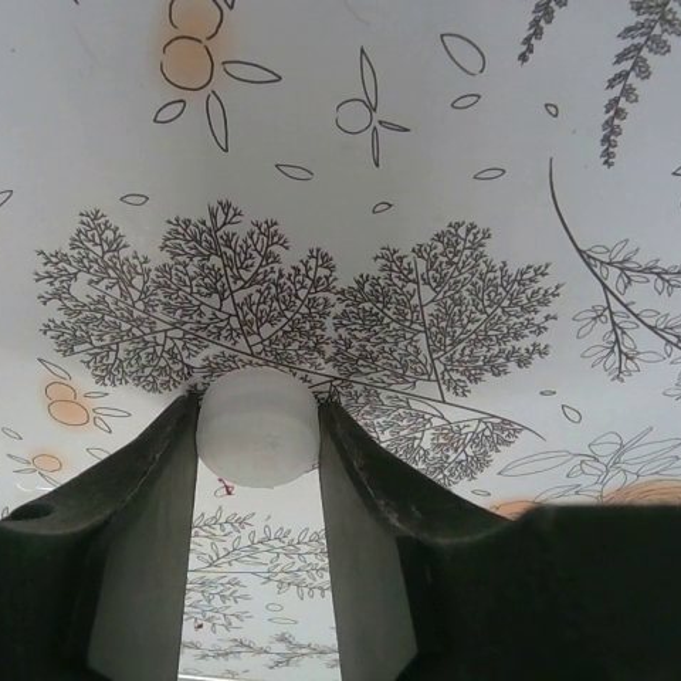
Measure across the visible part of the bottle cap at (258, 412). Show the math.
Physical size ≈ 3.1 cm
Edge pixels: (255, 486), (261, 367)
Size in pixels = √((261 − 255)² + (486 − 367)²) = 119 px
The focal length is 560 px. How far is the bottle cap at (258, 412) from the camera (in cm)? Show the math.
Depth = focal length × physical size / size in pixels = 560 × 3.1 / 119 = 14.6 cm
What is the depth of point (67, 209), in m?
0.116
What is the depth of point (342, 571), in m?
0.102
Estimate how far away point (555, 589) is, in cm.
3.5
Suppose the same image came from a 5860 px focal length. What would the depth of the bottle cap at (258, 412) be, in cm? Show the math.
Depth = focal length × physical size / size in pixels = 5860 × 3.1 / 119 = 152.7 cm
